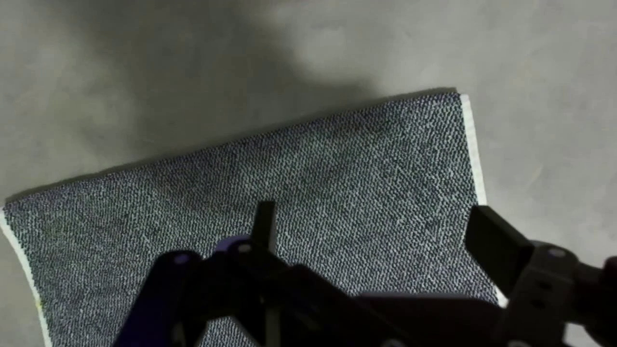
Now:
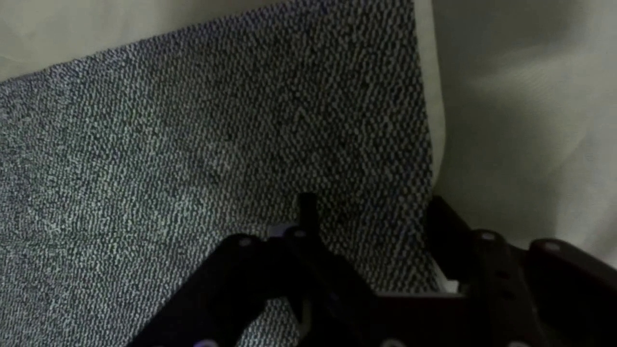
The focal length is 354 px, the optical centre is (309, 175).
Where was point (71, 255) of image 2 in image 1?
hidden
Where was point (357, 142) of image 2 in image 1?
[434, 183]
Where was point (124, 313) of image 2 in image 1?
hidden
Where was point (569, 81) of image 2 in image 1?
[534, 139]
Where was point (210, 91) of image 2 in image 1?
[336, 160]
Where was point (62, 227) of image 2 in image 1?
hidden
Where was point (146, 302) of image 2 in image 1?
hidden
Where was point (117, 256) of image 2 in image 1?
hidden
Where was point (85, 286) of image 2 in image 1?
hidden
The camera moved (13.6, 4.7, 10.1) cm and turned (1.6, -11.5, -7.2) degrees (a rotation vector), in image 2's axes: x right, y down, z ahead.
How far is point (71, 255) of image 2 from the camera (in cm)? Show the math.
Same point in image 1: hidden, so can't triangulate
Depth ≈ 21.9 cm
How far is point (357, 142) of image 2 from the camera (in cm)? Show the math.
Same point in image 1: (434, 183)
Lens distortion: small
Corrected for the turn = (434, 183) rotated by (-1.6, 11.5, 7.2) degrees = (518, 216)
Shift in x = 518 − 357 = 161 px
Pixels from centre = 518 − 309 = 209 px
Depth = (focal length × move right − pixels from centre × move ahead) / shift = (354 × 13.6 − 209 × 10.1) / 161 = (4814.4 − 2110.9) / 161 = 2703.5 / 161 = 16.8 cm
